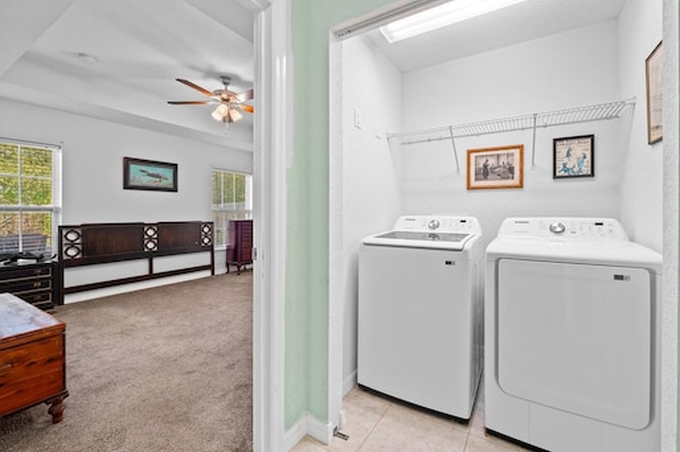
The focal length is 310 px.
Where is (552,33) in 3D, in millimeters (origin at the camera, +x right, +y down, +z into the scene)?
(1498, -1353, 1986)

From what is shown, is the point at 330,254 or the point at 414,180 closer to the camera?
the point at 330,254

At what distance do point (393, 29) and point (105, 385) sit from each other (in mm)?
3013

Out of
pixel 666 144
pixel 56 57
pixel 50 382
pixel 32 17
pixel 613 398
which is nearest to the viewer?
pixel 666 144

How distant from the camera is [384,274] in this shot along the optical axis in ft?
5.94

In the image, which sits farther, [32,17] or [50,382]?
[32,17]

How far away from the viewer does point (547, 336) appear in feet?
4.38

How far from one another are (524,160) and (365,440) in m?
2.04

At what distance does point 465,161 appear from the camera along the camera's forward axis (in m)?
2.34

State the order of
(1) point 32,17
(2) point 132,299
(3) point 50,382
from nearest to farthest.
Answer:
1. (3) point 50,382
2. (1) point 32,17
3. (2) point 132,299

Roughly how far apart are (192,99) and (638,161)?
4.78 meters

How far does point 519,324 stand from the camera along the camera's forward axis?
4.59 feet

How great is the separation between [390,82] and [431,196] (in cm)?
98

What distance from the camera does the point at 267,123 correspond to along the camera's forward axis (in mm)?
1356

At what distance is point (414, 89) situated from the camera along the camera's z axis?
257 cm

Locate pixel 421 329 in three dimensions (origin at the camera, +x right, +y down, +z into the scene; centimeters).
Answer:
(46, 57, 170)

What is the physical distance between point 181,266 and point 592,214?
5.45 m

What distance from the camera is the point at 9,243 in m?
3.91

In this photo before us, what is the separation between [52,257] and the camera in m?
4.06

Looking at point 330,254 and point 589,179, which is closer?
point 330,254

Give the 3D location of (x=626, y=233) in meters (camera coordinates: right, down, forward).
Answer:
(1.71, 0.04, 1.69)

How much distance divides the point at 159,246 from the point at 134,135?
1655mm

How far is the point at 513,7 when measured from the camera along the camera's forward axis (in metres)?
1.77
